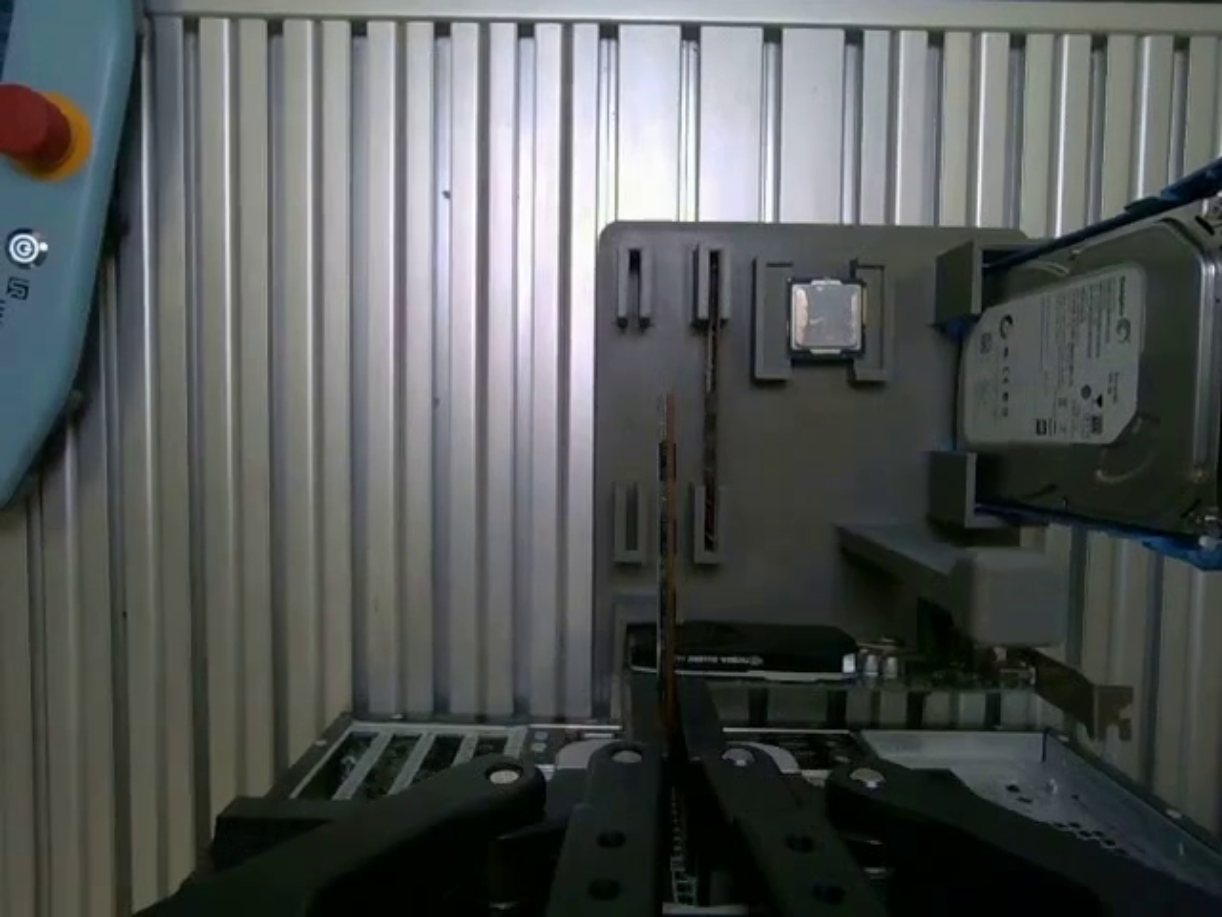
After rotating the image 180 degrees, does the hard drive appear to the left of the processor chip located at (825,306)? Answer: Yes.
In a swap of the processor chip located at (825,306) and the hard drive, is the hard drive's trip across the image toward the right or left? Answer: Left.
